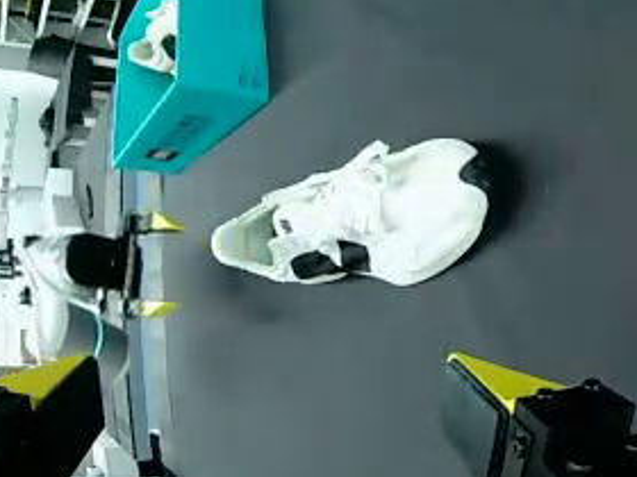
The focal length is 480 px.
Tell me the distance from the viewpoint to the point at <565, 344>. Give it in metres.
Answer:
0.306
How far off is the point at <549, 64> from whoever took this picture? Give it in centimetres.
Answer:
31.1
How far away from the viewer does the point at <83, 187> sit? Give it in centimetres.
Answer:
199.4
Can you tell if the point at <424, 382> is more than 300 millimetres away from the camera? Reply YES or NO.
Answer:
YES.
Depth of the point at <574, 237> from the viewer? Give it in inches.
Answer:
11.9
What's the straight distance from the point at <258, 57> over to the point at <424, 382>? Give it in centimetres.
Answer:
48.1
